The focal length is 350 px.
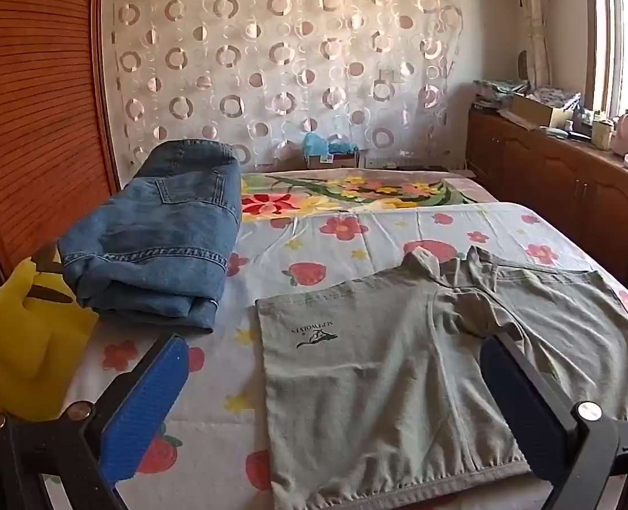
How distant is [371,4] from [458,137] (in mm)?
1138

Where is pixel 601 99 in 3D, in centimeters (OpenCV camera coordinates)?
(176.7, -95.3, 148.0)

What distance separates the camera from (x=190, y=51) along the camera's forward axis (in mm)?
1860

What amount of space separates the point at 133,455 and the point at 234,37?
2310 mm

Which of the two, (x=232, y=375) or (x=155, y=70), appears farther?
(x=155, y=70)

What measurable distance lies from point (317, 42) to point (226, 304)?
82.06 inches

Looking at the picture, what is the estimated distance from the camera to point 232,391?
290 mm

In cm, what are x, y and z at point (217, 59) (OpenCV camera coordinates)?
(-62.0, -121.4, 191.0)

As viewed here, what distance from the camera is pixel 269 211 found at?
1.27 meters

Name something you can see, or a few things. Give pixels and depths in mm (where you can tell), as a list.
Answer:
- grey pants (432,370): 290 mm
- yellow plush toy (30,342)
- bed (342,233): 528 mm

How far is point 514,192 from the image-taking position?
1.90m

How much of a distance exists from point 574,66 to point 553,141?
28.63 inches

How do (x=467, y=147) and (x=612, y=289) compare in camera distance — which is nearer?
(x=612, y=289)

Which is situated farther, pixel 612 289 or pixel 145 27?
pixel 145 27

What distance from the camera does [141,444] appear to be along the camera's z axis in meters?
0.08

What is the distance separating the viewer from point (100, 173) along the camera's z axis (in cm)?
109.1

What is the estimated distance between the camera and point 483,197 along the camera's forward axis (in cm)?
141.9

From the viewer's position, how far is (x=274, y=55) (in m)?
1.95
